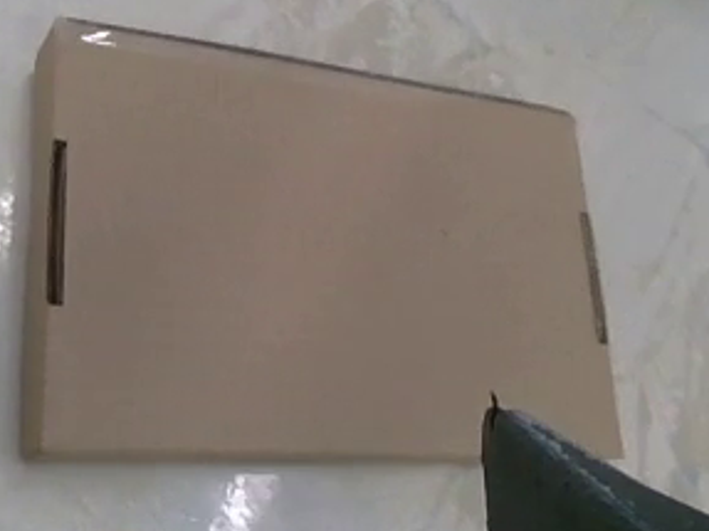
[INFO] the spot at (x=569, y=151) camera depth: 0.373 m.
[INFO] distance the spot at (x=255, y=485) to the spot at (x=332, y=206): 0.093 m.
[INFO] the spot at (x=569, y=151)–the spot at (x=327, y=428) distance: 0.152 m.
[INFO] the spot at (x=431, y=332) z-depth: 0.319 m.
[INFO] farther item, the spot at (x=255, y=485) vs the spot at (x=653, y=505): The spot at (x=255, y=485).
[INFO] foreground pick, the spot at (x=579, y=433) vs the spot at (x=327, y=428): The spot at (x=327, y=428).
[INFO] the spot at (x=332, y=206) camera depth: 0.313 m.
